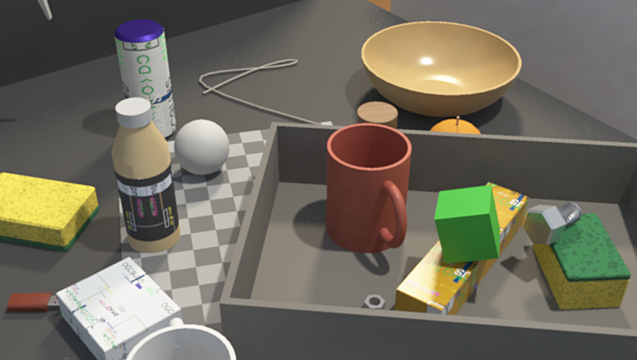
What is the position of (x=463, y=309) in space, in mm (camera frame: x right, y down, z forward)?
(128, 114, 670)

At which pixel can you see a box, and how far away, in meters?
(116, 310), 0.633 meters

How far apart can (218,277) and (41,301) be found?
0.511 feet

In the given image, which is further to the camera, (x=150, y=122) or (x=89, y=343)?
(x=150, y=122)

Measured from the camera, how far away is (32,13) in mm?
1015

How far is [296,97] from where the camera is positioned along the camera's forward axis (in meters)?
0.976

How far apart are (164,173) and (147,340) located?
0.221 meters

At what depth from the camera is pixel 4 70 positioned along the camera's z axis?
1.030 metres

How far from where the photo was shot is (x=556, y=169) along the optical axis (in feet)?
2.539

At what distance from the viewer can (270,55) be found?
1068 millimetres

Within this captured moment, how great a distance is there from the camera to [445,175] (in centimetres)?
79.3

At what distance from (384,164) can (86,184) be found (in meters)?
0.325

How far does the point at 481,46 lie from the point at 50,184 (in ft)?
1.860

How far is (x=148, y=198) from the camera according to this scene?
2.277 feet

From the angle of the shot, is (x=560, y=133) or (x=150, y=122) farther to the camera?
(x=560, y=133)

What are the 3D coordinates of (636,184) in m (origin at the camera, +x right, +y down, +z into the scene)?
(0.322, 0.004, 0.770)

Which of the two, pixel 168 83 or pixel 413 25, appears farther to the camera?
pixel 413 25

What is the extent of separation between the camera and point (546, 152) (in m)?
0.764
